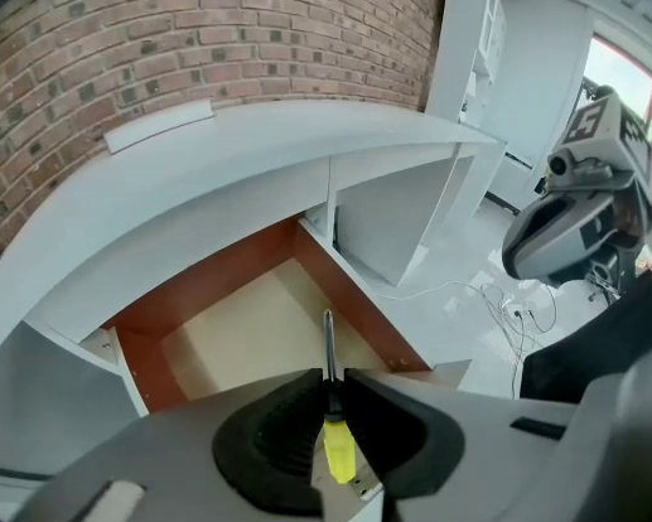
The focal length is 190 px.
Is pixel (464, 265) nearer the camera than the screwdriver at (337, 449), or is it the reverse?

screwdriver at (337, 449)

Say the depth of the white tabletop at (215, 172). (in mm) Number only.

74

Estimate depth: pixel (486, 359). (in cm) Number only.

70.4

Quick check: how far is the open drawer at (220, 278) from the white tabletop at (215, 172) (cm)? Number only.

21.1

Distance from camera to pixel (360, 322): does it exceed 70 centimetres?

Nope

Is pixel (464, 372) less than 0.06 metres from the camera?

Nope

